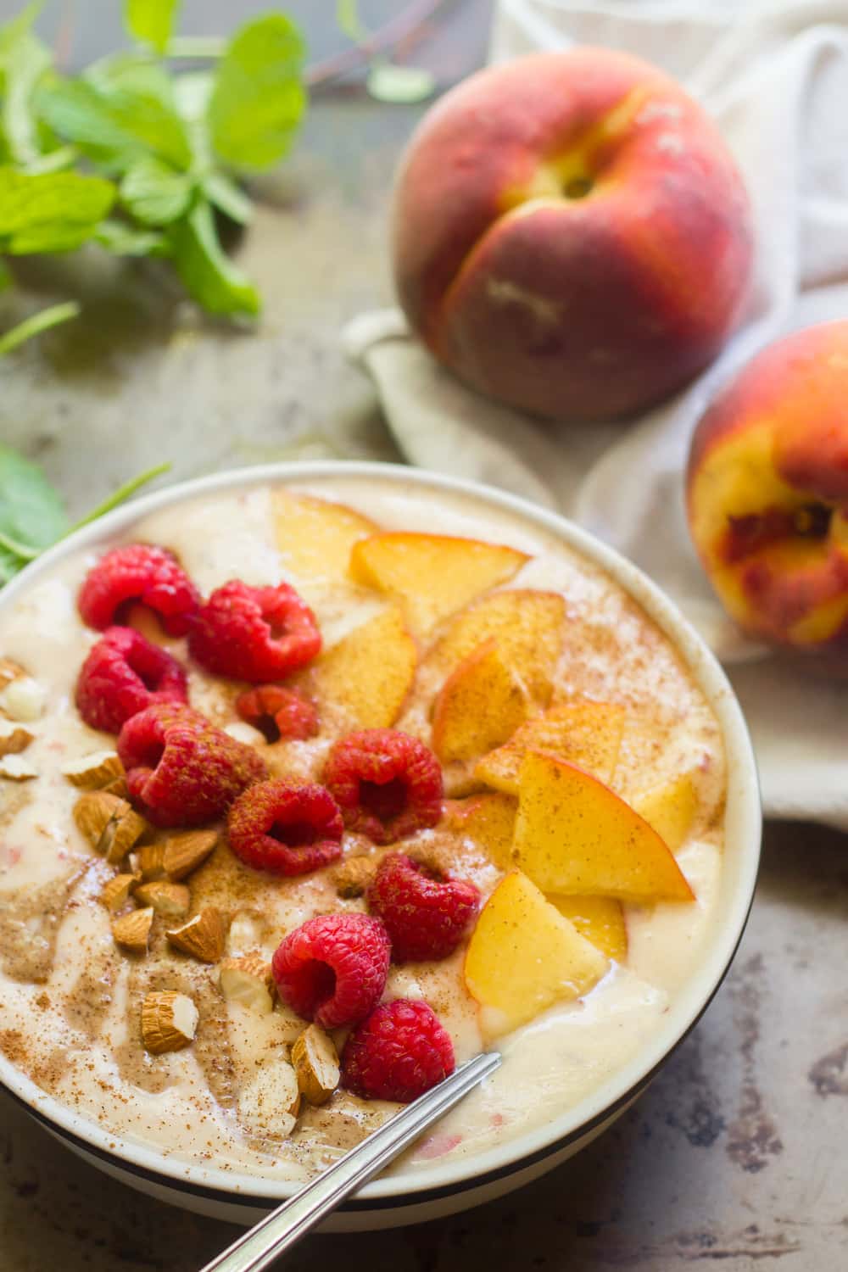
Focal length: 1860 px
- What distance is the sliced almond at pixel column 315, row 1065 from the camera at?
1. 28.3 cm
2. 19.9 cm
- 1
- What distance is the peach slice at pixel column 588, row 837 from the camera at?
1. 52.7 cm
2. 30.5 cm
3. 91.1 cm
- 2
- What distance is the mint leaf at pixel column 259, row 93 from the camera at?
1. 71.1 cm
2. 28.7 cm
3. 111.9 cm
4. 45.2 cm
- 4
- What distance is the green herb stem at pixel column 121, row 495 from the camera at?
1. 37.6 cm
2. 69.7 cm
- 1
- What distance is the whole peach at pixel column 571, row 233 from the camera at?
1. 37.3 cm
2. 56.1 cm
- 1
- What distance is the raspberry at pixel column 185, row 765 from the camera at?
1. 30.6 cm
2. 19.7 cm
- 1
